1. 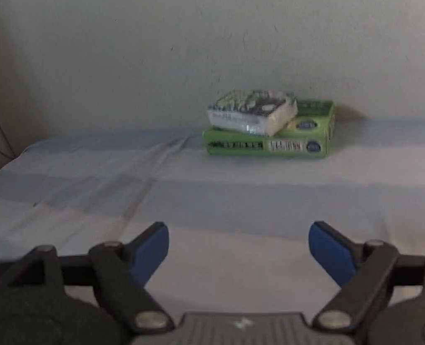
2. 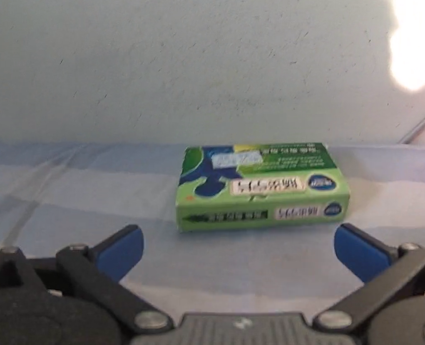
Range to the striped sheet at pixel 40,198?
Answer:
31.3 centimetres
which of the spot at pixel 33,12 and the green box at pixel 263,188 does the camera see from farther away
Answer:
the spot at pixel 33,12
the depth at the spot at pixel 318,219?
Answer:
24.5 centimetres
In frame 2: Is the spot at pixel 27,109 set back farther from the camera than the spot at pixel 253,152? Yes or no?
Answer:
yes
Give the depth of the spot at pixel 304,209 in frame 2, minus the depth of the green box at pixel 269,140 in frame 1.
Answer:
-3.7 centimetres
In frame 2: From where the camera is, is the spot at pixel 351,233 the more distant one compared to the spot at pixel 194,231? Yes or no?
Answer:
no
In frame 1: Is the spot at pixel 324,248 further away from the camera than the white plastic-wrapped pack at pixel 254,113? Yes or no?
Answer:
no
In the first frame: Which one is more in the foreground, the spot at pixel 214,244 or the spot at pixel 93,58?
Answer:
the spot at pixel 214,244
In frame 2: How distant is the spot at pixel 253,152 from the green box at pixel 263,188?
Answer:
5.3 centimetres
